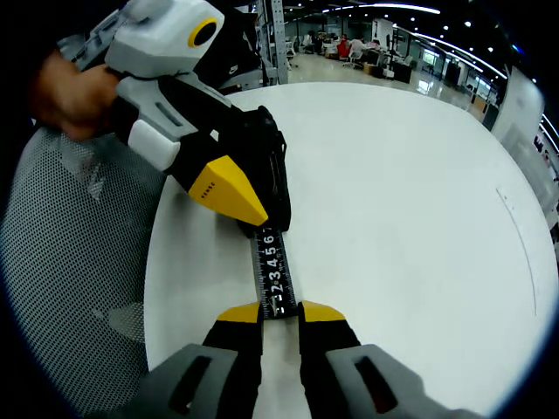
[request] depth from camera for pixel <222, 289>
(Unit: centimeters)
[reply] 13.3 centimeters
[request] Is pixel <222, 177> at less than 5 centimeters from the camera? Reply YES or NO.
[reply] NO
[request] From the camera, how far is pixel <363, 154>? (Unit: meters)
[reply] 0.210 meters
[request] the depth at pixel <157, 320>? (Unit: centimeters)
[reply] 11.6 centimeters
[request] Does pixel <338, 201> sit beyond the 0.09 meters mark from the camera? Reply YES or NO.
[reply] YES
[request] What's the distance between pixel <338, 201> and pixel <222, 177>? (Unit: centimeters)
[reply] 11.7 centimeters
